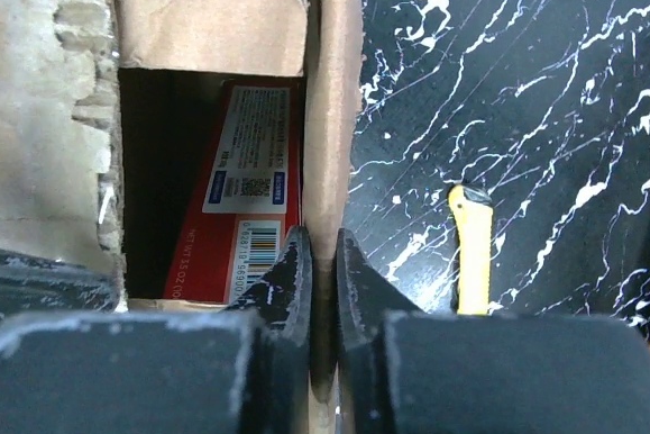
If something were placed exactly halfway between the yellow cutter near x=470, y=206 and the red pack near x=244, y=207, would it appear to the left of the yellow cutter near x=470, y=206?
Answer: Yes.
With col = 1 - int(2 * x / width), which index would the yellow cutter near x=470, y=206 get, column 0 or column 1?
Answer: Column 0.
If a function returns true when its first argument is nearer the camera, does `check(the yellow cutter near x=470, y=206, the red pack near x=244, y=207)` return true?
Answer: No.
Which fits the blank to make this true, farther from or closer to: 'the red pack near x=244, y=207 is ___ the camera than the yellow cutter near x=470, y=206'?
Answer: Closer to.
